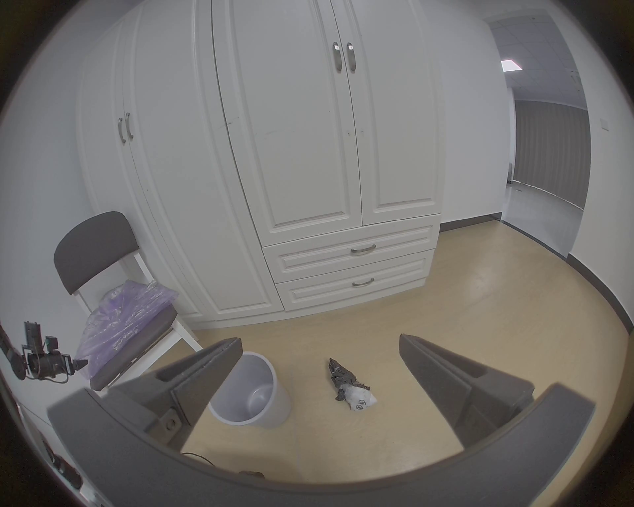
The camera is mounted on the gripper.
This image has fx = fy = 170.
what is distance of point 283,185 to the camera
~21.2 inches

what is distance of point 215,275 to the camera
~26.5 inches

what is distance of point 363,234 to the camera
~26.4 inches

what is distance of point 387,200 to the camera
~24.1 inches

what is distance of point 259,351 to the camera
~28.6 inches

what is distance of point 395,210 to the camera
~25.0 inches

